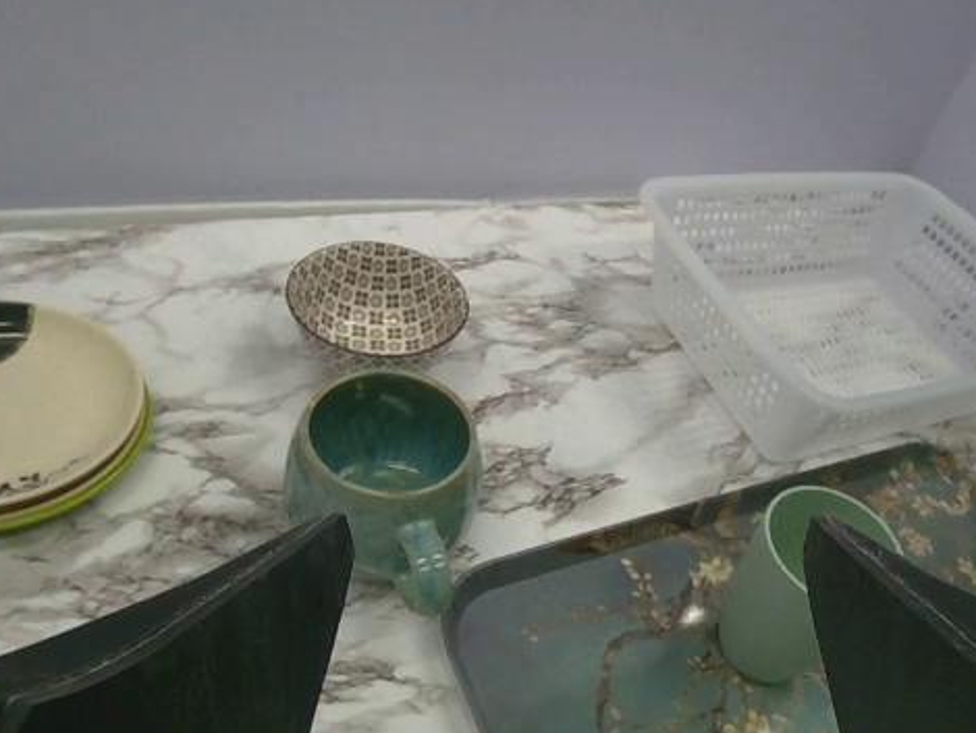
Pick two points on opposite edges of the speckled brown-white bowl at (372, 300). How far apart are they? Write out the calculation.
Actual size ≈ 11.8 cm
Opposite edges: (285, 291), (469, 307)
Apparent size = sqrt((469 - 285)^2 + (307 - 291)^2) = 185 px
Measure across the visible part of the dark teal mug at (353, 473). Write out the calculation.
Actual size ≈ 9.9 cm
Opposite edges: (289, 453), (473, 511)
Apparent size = sqrt((473 - 289)^2 + (511 - 453)^2) = 193 px
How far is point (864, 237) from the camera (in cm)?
81.0
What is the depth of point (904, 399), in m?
0.539
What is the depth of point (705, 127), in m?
0.827
